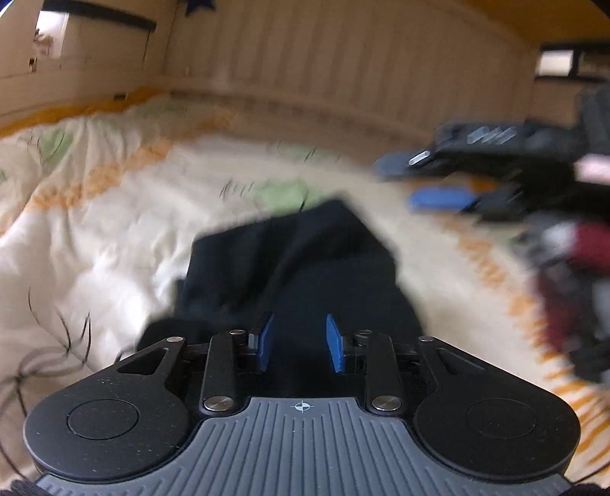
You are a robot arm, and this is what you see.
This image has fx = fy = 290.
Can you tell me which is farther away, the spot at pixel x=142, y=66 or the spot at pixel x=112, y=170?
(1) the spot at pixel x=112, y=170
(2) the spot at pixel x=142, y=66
2
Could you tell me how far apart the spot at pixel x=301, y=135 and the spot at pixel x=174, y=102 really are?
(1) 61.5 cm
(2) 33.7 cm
1
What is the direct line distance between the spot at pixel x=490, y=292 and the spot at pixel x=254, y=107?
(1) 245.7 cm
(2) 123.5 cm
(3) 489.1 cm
2
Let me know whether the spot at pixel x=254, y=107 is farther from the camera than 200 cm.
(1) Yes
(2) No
2
